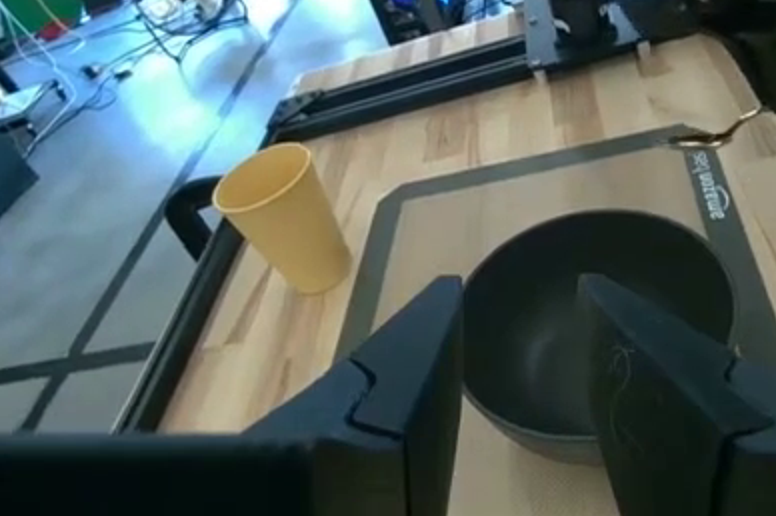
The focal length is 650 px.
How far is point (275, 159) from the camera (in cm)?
52.0
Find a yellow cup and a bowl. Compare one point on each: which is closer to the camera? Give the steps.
Yellow cup: pixel (271, 199), depth ≈ 47.3 cm
Bowl: pixel (631, 247), depth ≈ 38.4 cm
Comparison: 38.4 < 47.3
Closer: bowl
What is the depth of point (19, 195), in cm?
319.2
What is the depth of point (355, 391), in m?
0.067
